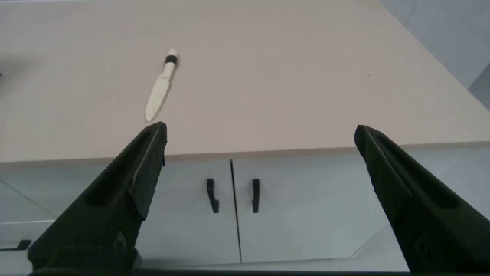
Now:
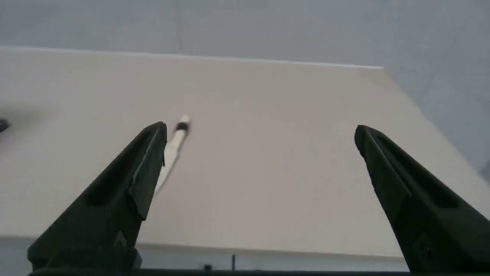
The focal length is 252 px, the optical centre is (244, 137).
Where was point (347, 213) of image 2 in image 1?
[333, 117]
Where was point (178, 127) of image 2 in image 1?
[166, 60]
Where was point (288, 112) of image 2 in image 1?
[273, 39]
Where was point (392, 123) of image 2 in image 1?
[376, 40]
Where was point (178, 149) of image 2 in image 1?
[169, 80]
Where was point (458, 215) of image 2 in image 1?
on the gripper
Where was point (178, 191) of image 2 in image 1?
[175, 113]
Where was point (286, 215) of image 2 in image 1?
[277, 124]
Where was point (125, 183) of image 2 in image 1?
on the gripper
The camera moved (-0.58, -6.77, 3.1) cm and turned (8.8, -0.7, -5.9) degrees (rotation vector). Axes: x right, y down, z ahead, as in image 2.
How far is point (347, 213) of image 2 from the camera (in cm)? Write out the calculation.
Same point in image 1: (333, 117)
Lens distortion: small
Corrected for the turn = (333, 117) rotated by (-8.8, 0.7, 5.9) degrees = (336, 165)
Disparity in y = 165 - 213 = -48 px
Pixels from centre = 165 - 137 = 28 px
Depth = (focal length * move down - pixels from centre * move ahead) / disparity = (252 * (-6.77) - 28 * 3.1) / (-48) = (-1706.04 - 86.8) / (-48) = -1792.84 / (-48) = 37.4 cm
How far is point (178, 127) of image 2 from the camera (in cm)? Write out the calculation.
Same point in image 1: (166, 60)
Lens distortion: small
Corrected for the turn = (166, 60) rotated by (-8.8, 0.7, 5.9) degrees = (178, 94)
Disparity in y = 94 - 127 = -33 px
Pixels from centre = 94 - 137 = -43 px
Depth = (focal length * move down - pixels from centre * move ahead) / disparity = (252 * (-6.77) - (-43) * 3.1) / (-33) = (-1706.04 - (-133.3)) / (-33) = -1572.74 / (-33) = 47.7 cm
